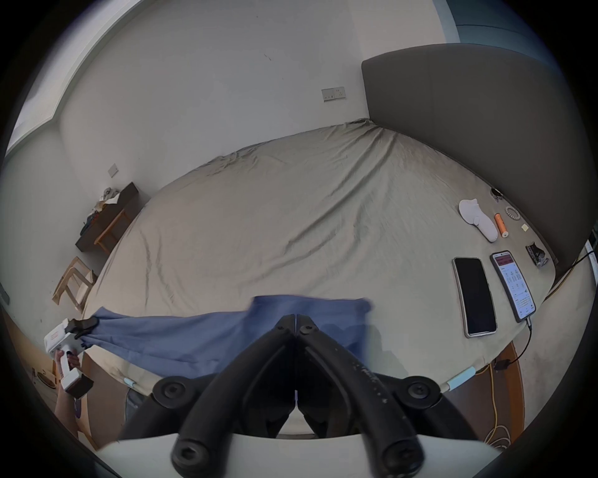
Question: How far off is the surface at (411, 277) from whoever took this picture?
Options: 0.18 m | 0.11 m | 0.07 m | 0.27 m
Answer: 0.27 m

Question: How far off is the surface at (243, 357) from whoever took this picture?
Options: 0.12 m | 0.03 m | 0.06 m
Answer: 0.06 m

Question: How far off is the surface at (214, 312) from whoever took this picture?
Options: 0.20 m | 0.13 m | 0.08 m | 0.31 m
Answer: 0.31 m

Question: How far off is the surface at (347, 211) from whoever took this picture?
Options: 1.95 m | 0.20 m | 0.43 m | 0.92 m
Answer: 0.43 m

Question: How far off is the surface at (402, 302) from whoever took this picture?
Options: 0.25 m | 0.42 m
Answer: 0.25 m

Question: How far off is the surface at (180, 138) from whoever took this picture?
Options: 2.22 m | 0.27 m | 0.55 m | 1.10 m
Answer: 1.10 m

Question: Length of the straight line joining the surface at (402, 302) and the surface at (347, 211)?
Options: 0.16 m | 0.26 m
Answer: 0.26 m

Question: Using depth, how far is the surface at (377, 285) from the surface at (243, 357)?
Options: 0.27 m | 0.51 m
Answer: 0.27 m

